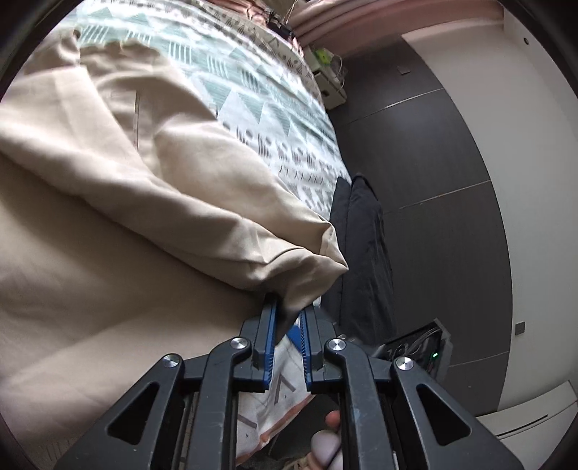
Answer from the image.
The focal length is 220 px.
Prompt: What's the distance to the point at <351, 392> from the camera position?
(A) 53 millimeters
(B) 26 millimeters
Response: A

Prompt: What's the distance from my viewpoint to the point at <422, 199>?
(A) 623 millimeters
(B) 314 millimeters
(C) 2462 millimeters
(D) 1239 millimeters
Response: D

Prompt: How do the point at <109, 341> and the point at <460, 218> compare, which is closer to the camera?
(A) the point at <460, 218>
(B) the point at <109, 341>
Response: B

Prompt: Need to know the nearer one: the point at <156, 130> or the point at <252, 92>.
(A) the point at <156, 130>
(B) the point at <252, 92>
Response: A

